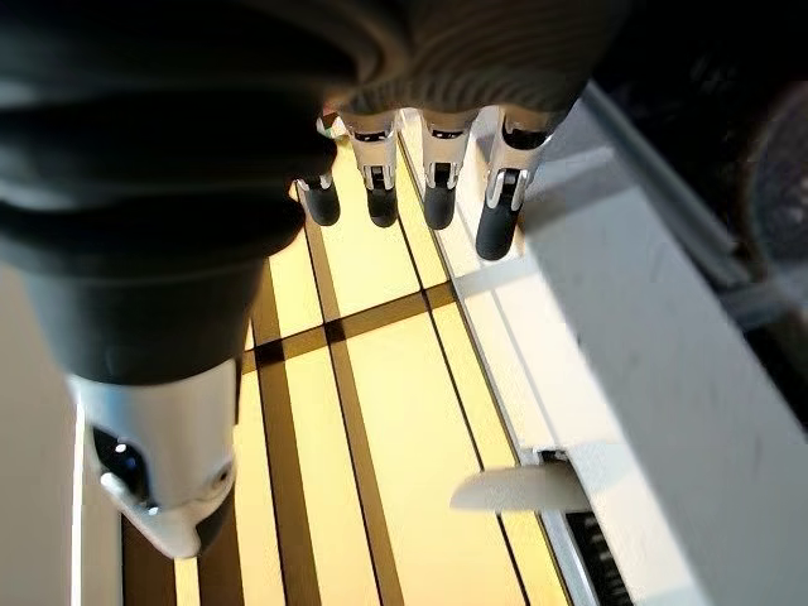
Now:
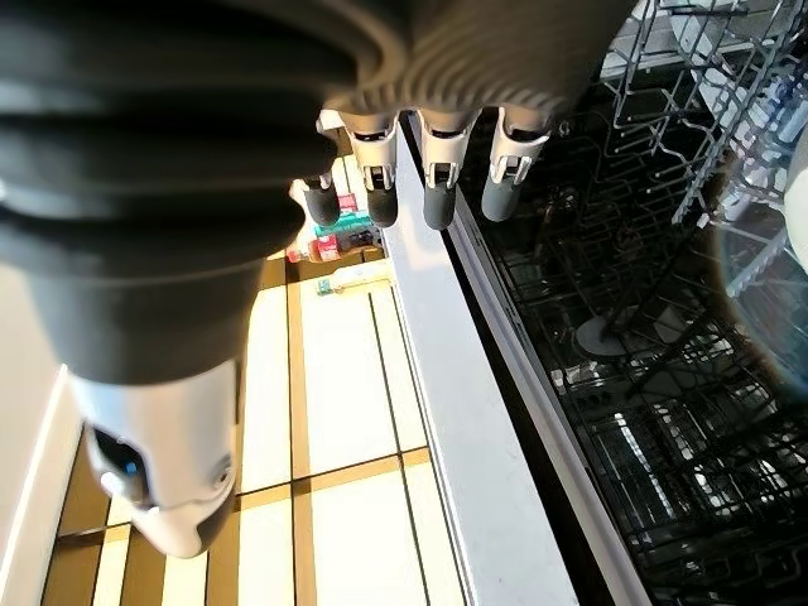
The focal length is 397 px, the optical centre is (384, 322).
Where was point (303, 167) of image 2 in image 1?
on the gripper
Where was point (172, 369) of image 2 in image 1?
on the gripper
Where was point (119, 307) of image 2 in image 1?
on the gripper
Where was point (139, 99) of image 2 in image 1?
on the gripper
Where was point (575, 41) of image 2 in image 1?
on the gripper
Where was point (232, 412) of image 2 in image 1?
on the gripper
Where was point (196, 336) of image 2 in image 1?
on the gripper
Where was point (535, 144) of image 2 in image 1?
on the gripper
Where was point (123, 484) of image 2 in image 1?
on the gripper
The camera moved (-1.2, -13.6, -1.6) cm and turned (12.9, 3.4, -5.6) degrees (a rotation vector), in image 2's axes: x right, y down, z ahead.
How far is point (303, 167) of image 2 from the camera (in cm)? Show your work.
Match in image 1: it moves with the camera, so can't triangulate
Depth by eye ≈ 6.2 cm
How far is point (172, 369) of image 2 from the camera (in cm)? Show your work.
Match in image 1: it moves with the camera, so can't triangulate
Depth by eye ≈ 6.1 cm
